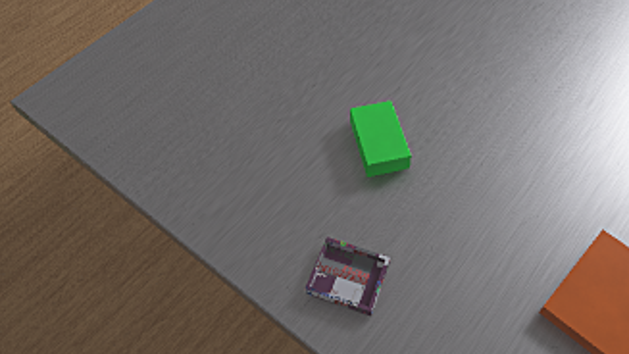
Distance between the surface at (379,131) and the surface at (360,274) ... 19.6 cm
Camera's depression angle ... 58°
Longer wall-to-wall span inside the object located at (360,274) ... 7.2 cm
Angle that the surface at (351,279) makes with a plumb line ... 90°
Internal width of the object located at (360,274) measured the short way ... 6.2 cm
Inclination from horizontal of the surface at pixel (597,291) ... 0°
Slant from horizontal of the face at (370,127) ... 0°
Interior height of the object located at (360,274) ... 1.1 cm
